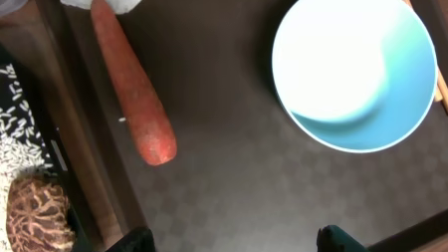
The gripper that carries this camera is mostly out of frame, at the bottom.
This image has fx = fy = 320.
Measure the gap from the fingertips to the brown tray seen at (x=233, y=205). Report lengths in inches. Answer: 6.3
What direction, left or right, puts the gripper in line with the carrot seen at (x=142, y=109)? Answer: left
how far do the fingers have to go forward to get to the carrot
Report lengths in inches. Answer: 5.4
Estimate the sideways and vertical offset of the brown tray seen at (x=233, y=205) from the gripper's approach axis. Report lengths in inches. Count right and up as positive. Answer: (-0.1, -3.7)
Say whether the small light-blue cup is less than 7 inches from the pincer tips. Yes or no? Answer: no
